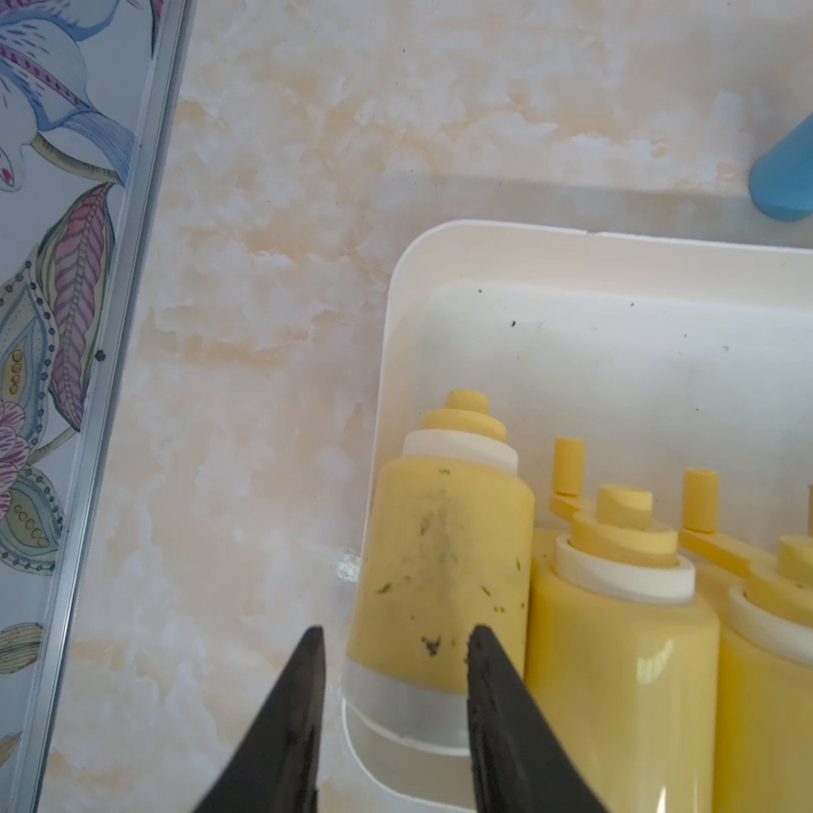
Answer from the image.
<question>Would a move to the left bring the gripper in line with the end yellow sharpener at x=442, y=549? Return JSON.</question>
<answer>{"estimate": false}</answer>
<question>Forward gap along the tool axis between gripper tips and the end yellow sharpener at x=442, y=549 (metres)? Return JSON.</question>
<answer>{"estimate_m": 0.024}</answer>
